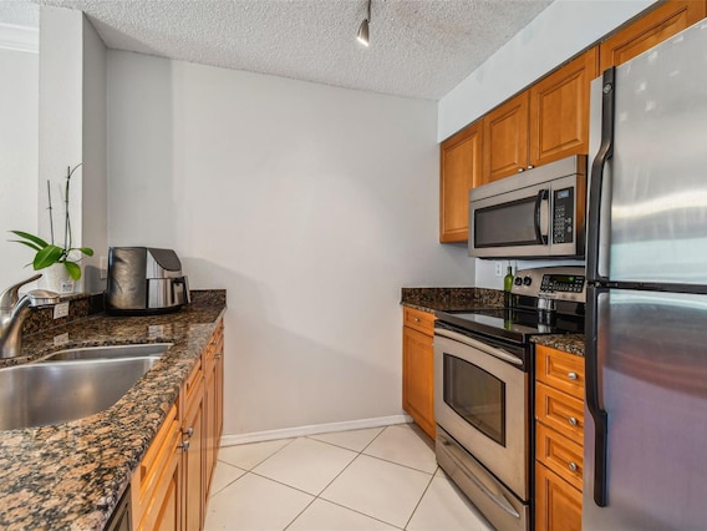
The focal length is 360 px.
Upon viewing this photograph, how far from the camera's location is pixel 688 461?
84 centimetres

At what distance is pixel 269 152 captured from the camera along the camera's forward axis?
2.46 m

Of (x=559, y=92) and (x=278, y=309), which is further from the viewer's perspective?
(x=278, y=309)

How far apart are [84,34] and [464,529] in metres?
3.04

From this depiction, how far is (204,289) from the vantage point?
7.75 ft

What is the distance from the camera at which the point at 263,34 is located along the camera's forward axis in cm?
202

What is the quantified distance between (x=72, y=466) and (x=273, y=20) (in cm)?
208

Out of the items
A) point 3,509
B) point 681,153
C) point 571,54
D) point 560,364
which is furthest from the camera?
point 571,54

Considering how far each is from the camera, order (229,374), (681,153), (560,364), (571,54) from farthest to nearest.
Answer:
(229,374), (571,54), (560,364), (681,153)

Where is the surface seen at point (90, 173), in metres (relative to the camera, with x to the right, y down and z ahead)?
(-1.41, -0.49, 2.00)

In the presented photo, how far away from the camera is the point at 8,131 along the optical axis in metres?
2.07

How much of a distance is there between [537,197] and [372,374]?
1.64m

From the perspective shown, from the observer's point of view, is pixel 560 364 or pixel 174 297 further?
pixel 174 297

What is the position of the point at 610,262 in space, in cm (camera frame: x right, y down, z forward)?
(74, -1, 101)

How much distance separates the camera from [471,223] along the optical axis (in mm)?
2313

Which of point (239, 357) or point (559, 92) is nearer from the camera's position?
point (559, 92)

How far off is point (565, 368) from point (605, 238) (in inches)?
19.9

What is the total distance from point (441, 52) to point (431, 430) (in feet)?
7.61

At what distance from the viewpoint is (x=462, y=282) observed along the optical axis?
9.33 feet

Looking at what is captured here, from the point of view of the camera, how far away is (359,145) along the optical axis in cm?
263

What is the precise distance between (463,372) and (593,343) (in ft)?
2.87

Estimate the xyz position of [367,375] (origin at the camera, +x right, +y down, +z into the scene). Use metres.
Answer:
(0.11, 0.81, 2.65)

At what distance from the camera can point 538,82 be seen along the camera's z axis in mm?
1869
